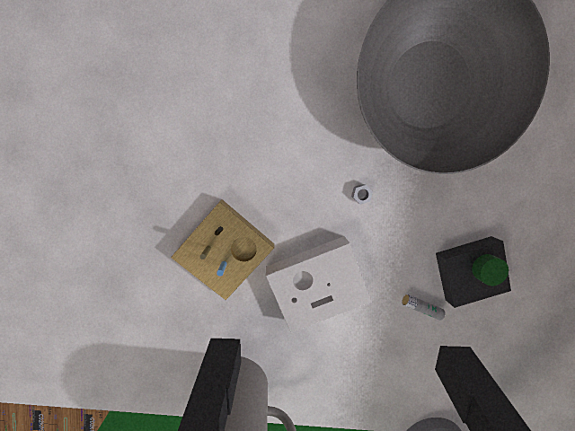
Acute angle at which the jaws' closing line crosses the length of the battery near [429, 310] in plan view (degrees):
23
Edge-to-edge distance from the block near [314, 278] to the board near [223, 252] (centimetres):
1.1
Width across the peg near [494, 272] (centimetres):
3.2
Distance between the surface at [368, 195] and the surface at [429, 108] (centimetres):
11.1
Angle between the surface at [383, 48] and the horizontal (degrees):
37
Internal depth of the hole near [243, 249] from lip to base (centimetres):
0.9
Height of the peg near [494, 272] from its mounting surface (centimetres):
1.5
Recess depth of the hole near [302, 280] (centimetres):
1.0
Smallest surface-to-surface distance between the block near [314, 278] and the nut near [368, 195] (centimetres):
4.1
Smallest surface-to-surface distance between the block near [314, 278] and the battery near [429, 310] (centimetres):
4.7
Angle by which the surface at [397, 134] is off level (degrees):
35
